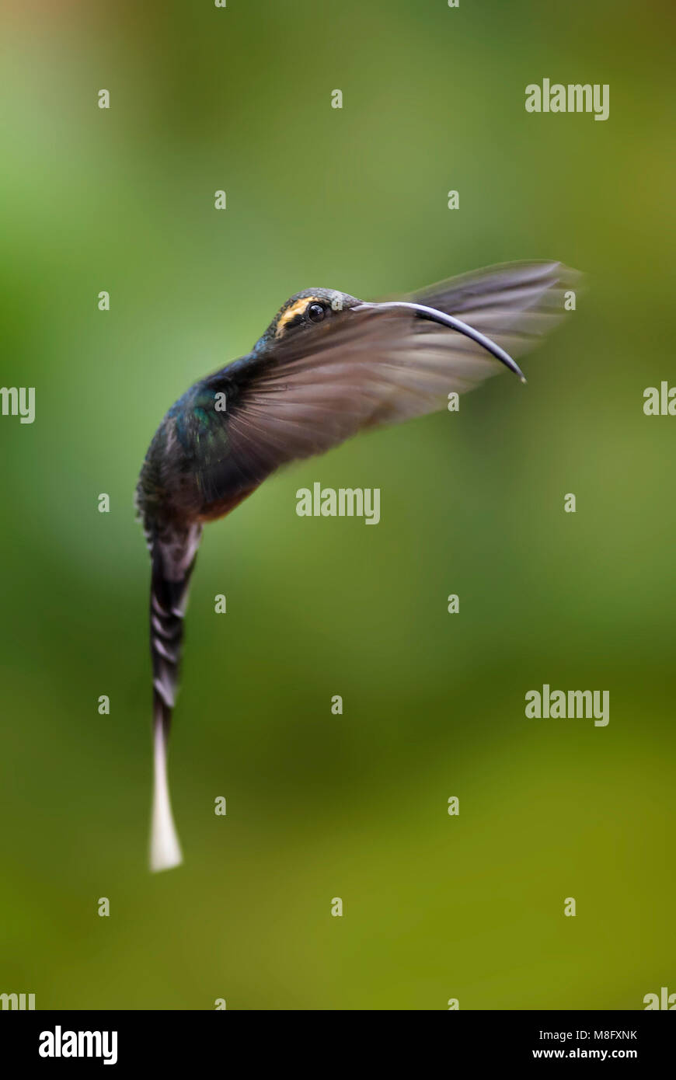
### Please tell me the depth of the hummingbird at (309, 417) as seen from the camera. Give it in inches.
10.4in

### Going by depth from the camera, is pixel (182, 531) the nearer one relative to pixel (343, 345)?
no

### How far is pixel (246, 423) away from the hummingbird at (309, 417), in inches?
0.6in

